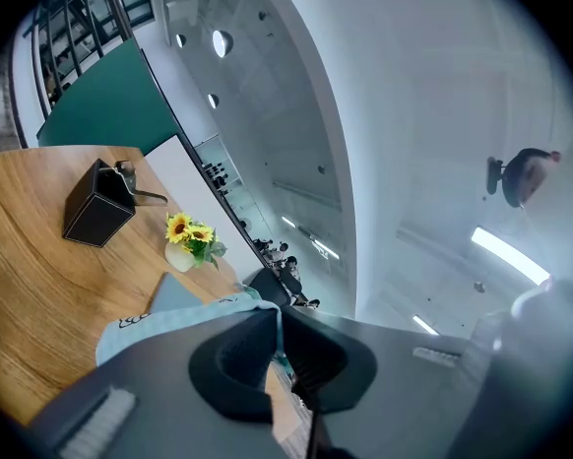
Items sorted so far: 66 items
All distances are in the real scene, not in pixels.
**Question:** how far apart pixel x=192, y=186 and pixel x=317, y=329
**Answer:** 2.9 feet

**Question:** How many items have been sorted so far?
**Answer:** So far, 66 items have been sorted.

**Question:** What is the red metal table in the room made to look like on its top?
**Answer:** The table is not red metal; its top is light brown with a wood grain.

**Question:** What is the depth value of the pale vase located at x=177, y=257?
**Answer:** 1.3 feet

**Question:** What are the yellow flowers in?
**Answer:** The yellow flowers are in a small pale pot or vase.

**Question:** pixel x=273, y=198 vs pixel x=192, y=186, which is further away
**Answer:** pixel x=273, y=198

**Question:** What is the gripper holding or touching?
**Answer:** The gripper's dark jaws are at a piece of pale blue-green cloth.

